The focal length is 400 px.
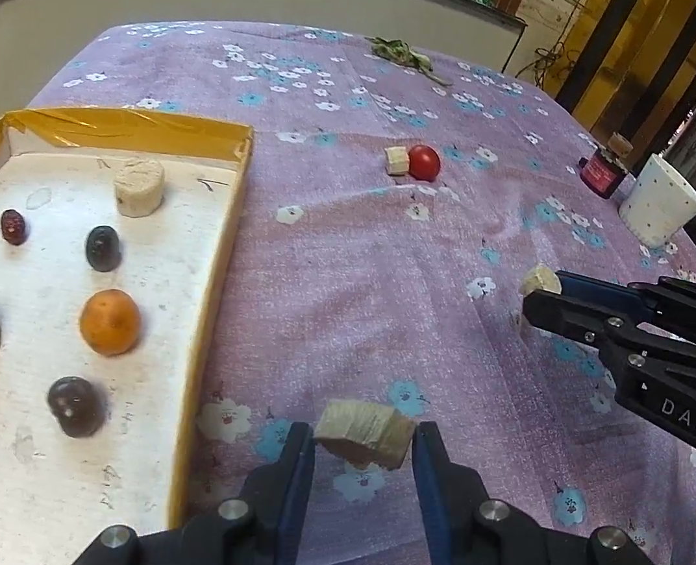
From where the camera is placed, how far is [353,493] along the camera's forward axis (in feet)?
0.533

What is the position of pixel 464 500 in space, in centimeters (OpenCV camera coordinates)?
(2.5, 4.7, 7.5)

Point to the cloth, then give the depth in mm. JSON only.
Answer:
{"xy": [368, 286], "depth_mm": 247}

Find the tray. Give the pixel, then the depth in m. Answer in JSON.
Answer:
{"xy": [128, 122], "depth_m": 0.252}

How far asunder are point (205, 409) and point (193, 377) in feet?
0.125

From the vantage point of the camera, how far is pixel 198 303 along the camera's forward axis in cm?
20.8

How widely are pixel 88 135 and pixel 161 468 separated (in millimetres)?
255

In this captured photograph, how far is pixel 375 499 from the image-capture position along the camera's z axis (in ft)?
0.534

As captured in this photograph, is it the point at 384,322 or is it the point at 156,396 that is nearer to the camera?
the point at 156,396

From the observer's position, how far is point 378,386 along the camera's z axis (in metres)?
0.203

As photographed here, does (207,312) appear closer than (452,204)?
Yes

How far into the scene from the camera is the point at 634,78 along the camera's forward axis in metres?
1.066

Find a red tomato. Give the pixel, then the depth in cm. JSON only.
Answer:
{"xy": [423, 163], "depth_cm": 32.6}

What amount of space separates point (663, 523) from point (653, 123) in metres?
1.718

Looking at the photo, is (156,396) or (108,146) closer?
(156,396)

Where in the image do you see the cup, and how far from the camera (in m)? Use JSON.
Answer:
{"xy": [659, 200], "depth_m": 0.383}

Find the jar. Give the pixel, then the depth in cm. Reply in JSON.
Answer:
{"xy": [600, 174], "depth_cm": 45.4}

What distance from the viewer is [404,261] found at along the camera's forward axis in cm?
27.0

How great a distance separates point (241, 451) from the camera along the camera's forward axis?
16.4 cm

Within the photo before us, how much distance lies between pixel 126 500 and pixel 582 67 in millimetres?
1778

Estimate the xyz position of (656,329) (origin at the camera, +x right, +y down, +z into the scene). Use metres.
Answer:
(0.232, 0.028, 0.234)

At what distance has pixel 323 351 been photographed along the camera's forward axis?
0.687 ft
